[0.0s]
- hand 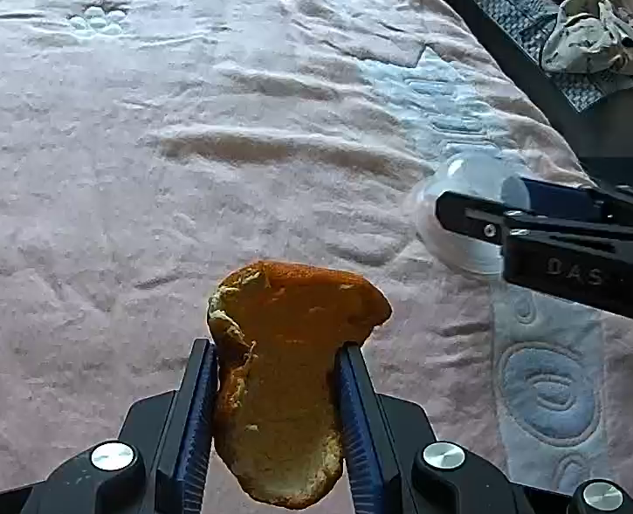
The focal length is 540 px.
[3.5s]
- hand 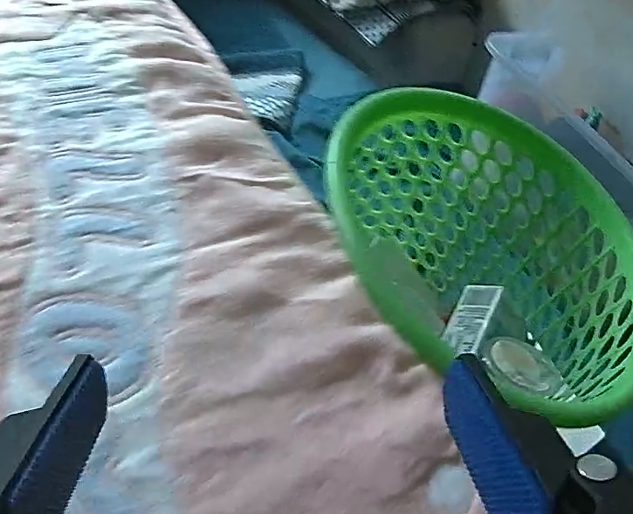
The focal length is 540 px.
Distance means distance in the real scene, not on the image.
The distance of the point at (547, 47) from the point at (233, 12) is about 65.3 centimetres.
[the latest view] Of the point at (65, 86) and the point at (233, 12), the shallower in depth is the point at (65, 86).
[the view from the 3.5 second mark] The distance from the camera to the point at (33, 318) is 20.5 centimetres.
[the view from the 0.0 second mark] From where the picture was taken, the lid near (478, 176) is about 27.0 centimetres away.
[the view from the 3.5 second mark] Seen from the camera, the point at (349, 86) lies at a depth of 96.4 centimetres.
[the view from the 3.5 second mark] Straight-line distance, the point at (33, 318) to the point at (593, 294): 39.6 centimetres.
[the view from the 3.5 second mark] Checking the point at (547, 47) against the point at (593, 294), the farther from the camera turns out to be the point at (547, 47).
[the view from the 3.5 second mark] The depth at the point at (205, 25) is 100.0 centimetres.
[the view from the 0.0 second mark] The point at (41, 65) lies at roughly 27.2 centimetres from the camera.
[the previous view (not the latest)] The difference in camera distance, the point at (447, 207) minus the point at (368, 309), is 11.9 centimetres.
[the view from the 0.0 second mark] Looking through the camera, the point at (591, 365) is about 24.4 centimetres away.
